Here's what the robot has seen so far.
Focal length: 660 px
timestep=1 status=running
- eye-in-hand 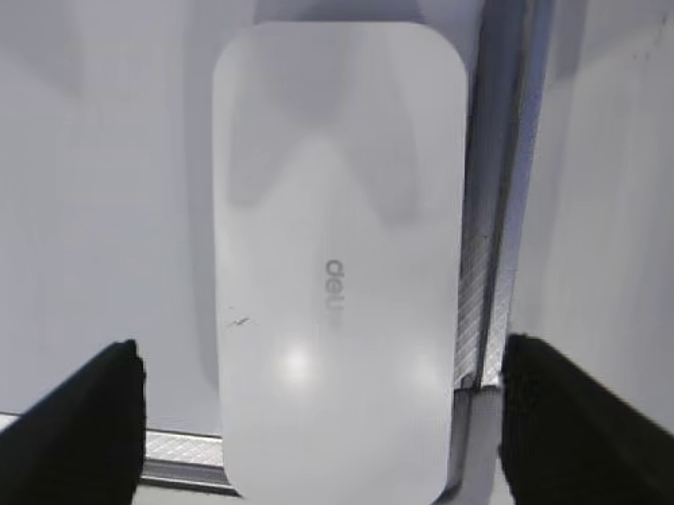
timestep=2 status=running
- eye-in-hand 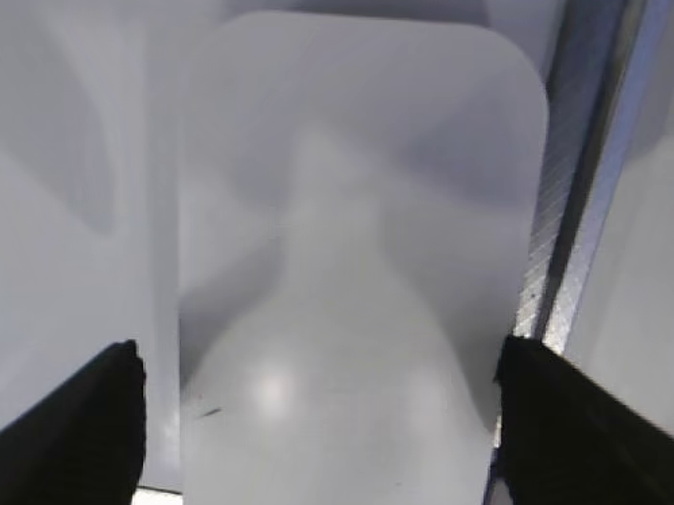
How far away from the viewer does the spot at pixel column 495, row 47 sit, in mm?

112

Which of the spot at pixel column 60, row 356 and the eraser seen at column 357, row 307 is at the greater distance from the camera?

spot at pixel column 60, row 356

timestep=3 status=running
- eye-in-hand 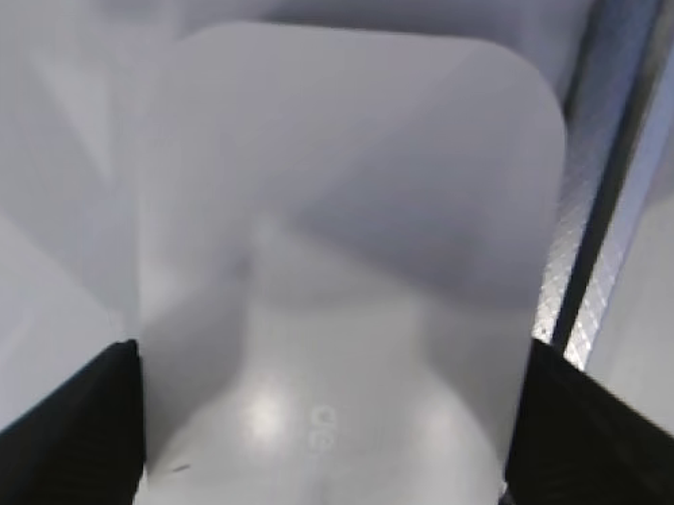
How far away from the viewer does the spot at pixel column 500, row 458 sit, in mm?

111

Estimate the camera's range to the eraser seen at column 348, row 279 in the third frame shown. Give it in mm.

100

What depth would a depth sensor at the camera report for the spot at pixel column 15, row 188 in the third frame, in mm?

145

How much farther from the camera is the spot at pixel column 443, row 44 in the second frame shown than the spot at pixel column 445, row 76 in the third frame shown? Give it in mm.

21

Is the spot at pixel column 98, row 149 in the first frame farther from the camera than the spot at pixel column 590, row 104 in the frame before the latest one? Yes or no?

yes

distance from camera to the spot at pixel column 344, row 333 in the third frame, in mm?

102

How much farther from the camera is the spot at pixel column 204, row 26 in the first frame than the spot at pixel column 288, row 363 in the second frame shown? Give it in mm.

62

